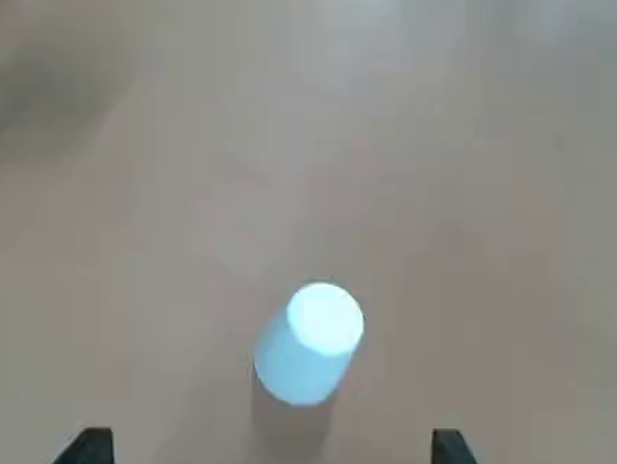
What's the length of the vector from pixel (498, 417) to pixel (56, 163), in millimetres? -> About 455 millimetres.
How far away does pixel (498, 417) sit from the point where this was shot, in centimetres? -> About 47.0 centimetres.
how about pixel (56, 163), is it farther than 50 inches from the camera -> No.
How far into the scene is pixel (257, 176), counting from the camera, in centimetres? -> About 55.6 centimetres.
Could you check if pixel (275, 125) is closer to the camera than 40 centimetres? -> No.
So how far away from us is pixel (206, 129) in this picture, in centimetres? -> About 57.4 centimetres.
